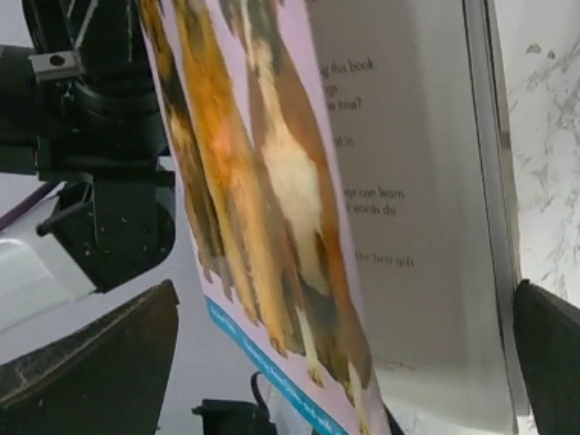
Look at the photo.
(1) Ignoring left-right and up-down, how far ahead of the fingers along the gripper's axis is the dog-cover book at pixel column 222, row 3?
Solution: 0.048 metres
(2) how far left-right is the dog-cover book at pixel column 222, row 3 relative to the hand
Solution: Left: 0.028 metres
